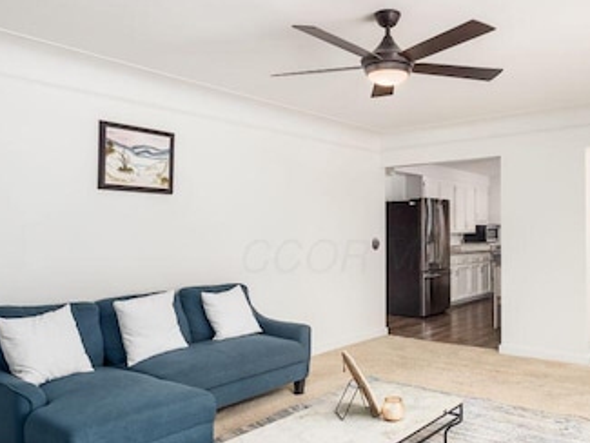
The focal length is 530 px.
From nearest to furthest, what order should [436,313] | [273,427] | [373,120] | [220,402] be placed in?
[273,427] → [220,402] → [373,120] → [436,313]

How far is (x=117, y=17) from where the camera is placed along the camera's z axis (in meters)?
3.18

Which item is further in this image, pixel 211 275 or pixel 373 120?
pixel 373 120

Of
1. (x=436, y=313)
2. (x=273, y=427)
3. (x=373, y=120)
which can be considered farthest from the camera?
(x=436, y=313)

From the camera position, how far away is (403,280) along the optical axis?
7.52 m

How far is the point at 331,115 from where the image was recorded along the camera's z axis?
18.0 feet

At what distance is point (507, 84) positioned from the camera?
13.7ft

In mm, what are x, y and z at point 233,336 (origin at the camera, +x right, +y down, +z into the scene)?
(-448, 893, 4093)

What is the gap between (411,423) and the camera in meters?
2.59

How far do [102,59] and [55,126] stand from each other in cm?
57

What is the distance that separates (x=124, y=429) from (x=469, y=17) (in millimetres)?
2732

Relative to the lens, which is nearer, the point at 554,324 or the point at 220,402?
the point at 220,402

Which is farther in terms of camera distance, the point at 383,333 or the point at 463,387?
the point at 383,333

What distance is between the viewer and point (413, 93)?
15.0 feet

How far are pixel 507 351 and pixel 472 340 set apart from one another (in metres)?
0.68

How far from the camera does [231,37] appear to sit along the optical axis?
3.39 meters

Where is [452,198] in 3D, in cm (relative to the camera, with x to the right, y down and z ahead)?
(265, -36, 855)

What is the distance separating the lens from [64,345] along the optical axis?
10.3ft

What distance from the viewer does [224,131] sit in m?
4.81

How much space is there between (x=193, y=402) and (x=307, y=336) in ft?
5.32

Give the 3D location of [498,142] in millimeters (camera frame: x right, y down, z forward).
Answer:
(2174, -827, 5456)

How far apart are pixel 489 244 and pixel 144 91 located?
21.4 feet

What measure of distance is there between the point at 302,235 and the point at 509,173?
7.40 feet
